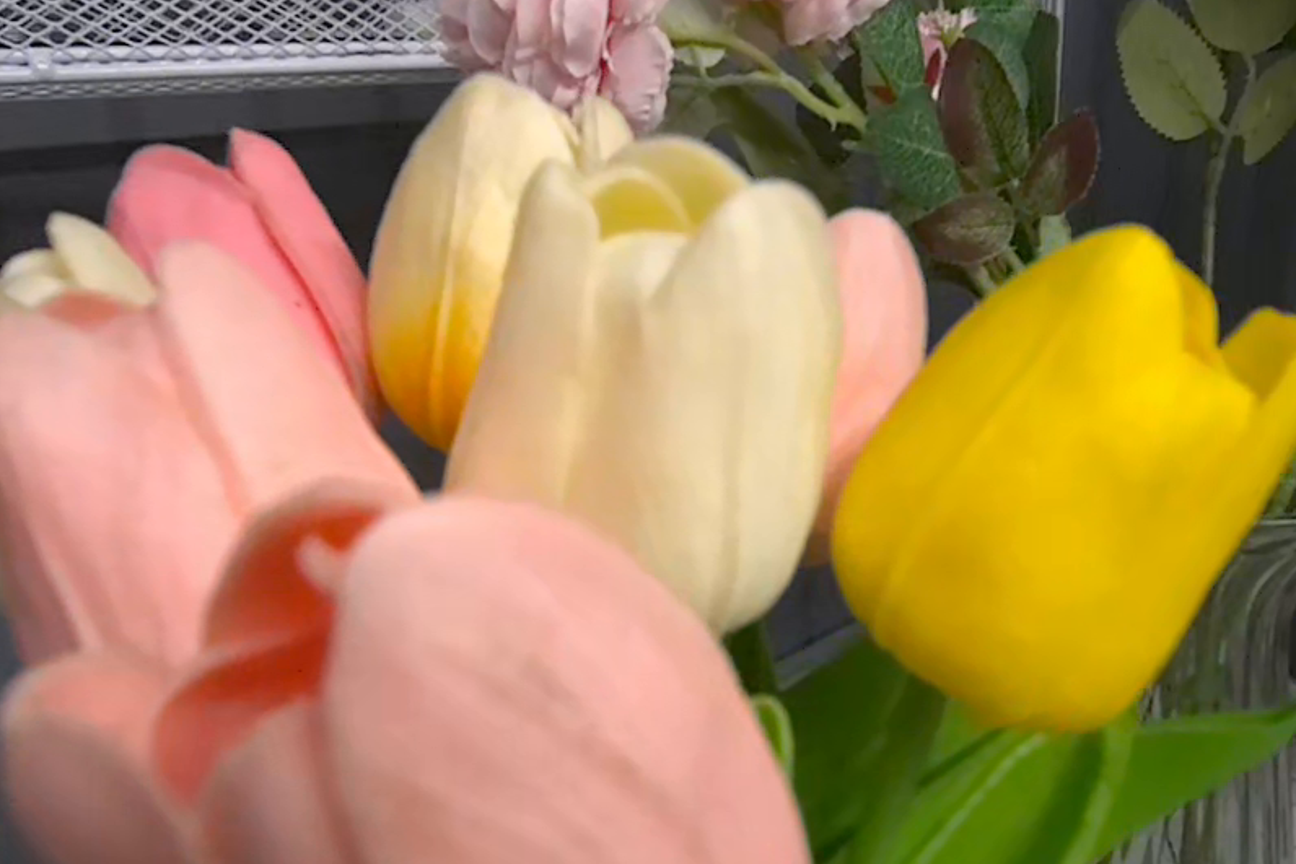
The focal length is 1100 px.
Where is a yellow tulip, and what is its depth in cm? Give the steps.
Pixel: (1068, 469)
Endpoints: (918, 375), (1223, 570)
Apparent size = sqrt((1223 - 918)**2 + (570 - 375)**2) = 362 px
Actual size ~ 3.2 cm
Distance from the camera = focal length * actual size / apparent size = 1100 * 3.2 / 362 = 9.7 cm
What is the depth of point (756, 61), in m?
0.28
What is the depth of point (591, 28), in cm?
23.7
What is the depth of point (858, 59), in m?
0.29
